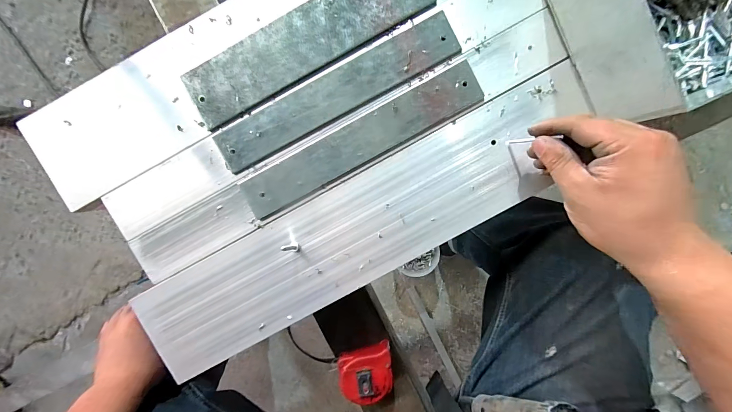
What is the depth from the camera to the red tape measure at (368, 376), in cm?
40.0
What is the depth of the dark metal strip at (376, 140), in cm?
30.1
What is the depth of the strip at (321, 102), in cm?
29.7
